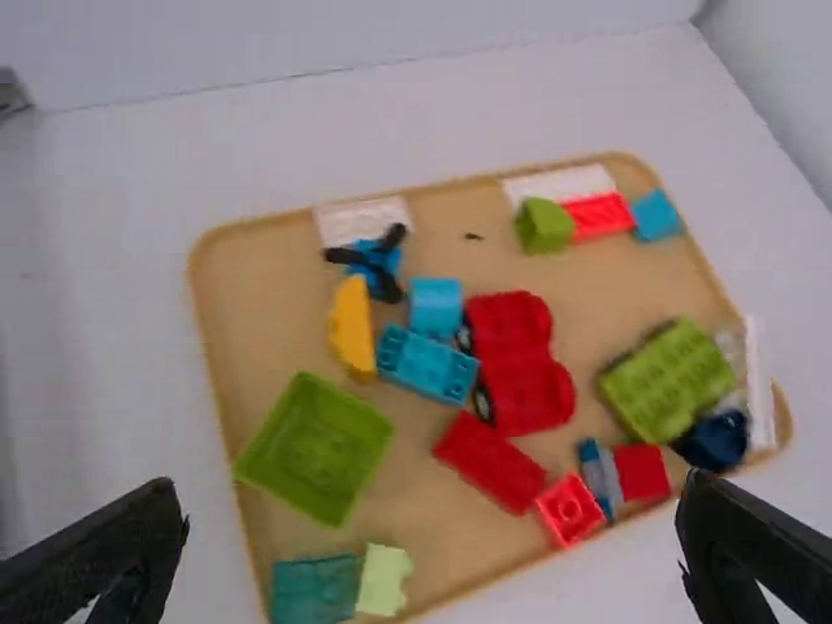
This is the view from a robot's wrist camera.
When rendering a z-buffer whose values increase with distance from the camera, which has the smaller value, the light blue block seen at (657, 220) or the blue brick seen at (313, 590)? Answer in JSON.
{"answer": "the blue brick"}
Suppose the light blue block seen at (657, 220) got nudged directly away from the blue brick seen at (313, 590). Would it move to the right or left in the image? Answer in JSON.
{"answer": "right"}
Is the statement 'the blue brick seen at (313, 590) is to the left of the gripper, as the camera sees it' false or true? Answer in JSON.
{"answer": "true"}
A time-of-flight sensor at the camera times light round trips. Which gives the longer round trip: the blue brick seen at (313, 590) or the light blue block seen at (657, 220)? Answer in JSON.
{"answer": "the light blue block"}
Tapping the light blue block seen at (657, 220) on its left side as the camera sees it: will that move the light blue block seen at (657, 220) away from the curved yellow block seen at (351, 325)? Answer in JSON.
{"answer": "yes"}
